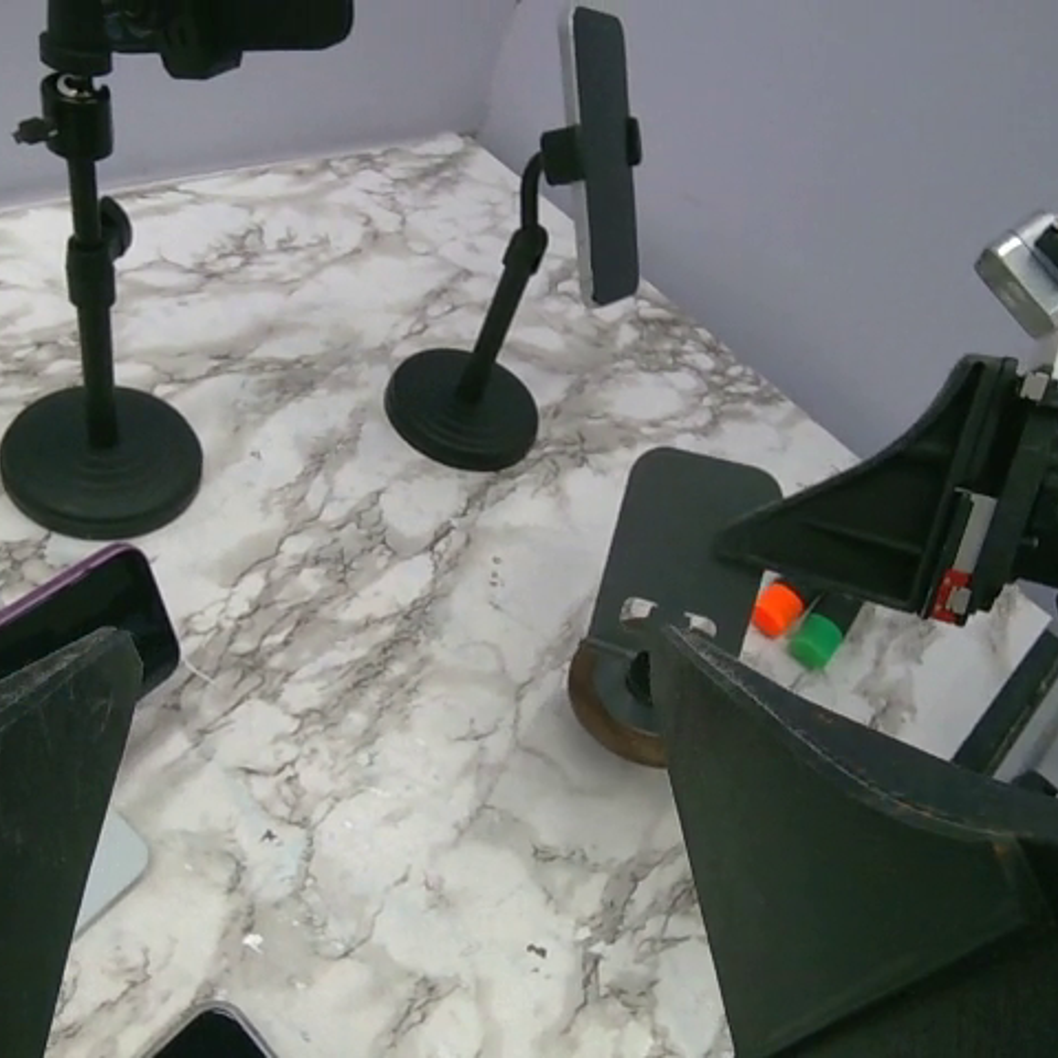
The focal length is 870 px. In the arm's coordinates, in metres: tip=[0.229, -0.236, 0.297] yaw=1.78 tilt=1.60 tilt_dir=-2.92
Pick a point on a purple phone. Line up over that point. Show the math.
Purple phone: at (109, 589)
Where the gripper would land: (233, 1021)
Error right in the image ~ -0.079 m
Error up in the image ~ 0.133 m
Image right, in the arm's axes = (cos(yaw), sin(yaw)) = (cos(1.78), sin(1.78)) = (-0.208, 0.978)
Image up, in the arm's axes = (-sin(yaw), cos(yaw)) = (-0.978, -0.208)
Move = error right * image right + error up * image up = -0.079 * (-0.208, 0.978) + 0.133 * (-0.978, -0.208) = (-0.114, -0.105) m
Goal = tip + move = (0.229, -0.236) + (-0.114, -0.105) = (0.115, -0.341) m
Distance to move = sqrt((-0.114)**2 + (-0.105)**2) = 0.155 m
Lined up before moving (within 0.02 m)? 0.155 >= 0.02, so no
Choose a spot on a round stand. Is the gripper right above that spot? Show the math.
Round stand: at (124, 490)
Where the gripper would land: (233, 1021)
Error right in the image ~ -0.101 m
Error up in the image ~ 0.260 m
Image right, in the arm's axes = (cos(yaw), sin(yaw)) = (cos(1.78), sin(1.78)) = (-0.208, 0.978)
Image up, in the arm's axes = (-sin(yaw), cos(yaw)) = (-0.978, -0.208)
Move = error right * image right + error up * image up = -0.101 * (-0.208, 0.978) + 0.260 * (-0.978, -0.208) = (-0.233, -0.153) m
Goal = tip + move = (0.229, -0.236) + (-0.233, -0.153) = (-0.004, -0.389) m
Distance to move = sqrt((-0.233)**2 + (-0.153)**2) = 0.279 m
Lined up (within 0.02 m)? 0.279 >= 0.02, so no
